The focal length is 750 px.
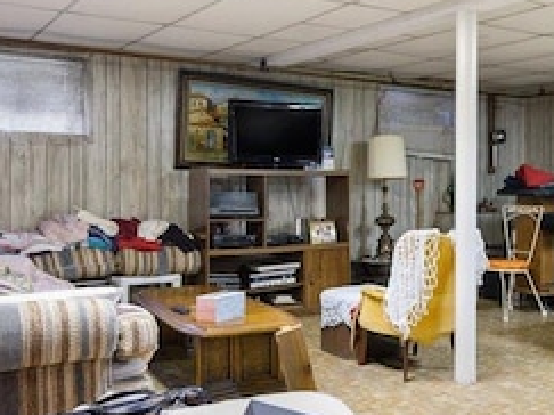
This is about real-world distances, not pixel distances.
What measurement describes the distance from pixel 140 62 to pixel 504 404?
168 inches

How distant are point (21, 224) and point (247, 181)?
1850mm

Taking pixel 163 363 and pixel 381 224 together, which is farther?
pixel 381 224

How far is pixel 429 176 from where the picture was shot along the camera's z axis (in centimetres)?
805

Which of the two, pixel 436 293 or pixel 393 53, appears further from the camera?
pixel 393 53

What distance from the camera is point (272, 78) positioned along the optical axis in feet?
23.2

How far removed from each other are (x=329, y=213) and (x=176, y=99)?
177 cm

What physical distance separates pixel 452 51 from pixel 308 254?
2.24m

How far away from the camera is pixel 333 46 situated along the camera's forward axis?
5803mm

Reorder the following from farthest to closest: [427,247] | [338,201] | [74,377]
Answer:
[338,201]
[427,247]
[74,377]

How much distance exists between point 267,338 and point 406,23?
223 centimetres

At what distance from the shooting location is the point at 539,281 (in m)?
6.64

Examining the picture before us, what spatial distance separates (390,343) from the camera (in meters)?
5.02

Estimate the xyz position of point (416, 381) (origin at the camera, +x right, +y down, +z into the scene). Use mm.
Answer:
(826, 1028, 4334)

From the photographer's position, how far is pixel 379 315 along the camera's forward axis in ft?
15.2

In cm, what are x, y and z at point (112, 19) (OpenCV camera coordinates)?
(-103, -124, 521)

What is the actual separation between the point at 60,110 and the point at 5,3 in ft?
5.17

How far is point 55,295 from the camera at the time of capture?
3.23 metres

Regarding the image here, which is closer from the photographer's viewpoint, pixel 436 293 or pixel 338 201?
pixel 436 293

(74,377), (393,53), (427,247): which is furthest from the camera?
(393,53)

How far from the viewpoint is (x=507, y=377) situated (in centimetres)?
431

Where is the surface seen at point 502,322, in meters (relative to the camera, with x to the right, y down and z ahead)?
(1.86, 0.95, 5.92)

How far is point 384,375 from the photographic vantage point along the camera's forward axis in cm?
453
